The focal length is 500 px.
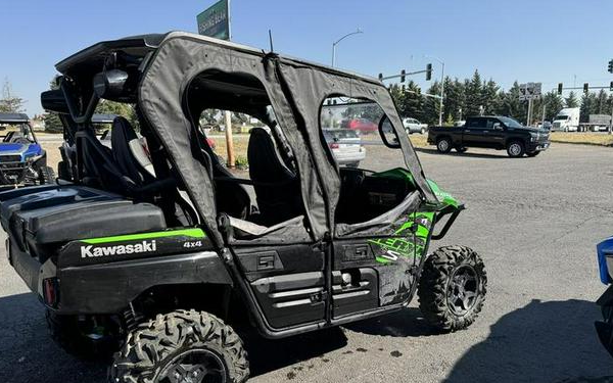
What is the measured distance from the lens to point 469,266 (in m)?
4.38

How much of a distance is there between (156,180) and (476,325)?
3100 mm

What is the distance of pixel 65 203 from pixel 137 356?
0.98m

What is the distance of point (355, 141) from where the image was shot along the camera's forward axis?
170 inches

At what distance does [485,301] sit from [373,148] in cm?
206

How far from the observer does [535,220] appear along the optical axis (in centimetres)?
919

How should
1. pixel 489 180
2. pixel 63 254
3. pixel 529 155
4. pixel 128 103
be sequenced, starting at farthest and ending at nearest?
pixel 529 155
pixel 489 180
pixel 128 103
pixel 63 254

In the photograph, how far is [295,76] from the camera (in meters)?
3.17

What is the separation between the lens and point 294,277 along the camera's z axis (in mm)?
3201

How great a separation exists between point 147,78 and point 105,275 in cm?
105

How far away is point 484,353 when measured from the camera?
3948mm

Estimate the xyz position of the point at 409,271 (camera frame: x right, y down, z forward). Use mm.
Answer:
(795, 617, 3924)

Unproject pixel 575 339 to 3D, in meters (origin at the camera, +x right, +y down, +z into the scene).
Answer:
(2.22, 1.22, 4.22)

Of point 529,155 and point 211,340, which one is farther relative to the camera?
point 529,155

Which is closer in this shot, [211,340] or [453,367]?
[211,340]

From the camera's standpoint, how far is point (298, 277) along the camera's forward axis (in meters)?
3.22

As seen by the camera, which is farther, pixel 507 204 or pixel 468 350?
pixel 507 204

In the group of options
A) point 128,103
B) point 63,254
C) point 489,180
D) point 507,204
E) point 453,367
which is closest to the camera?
point 63,254

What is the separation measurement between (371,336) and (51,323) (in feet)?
8.33

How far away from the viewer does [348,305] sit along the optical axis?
3.51 meters

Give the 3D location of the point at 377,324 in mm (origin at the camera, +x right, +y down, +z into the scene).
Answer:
(632, 1184, 4511)

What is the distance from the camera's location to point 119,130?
3141mm

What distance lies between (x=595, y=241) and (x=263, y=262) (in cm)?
636
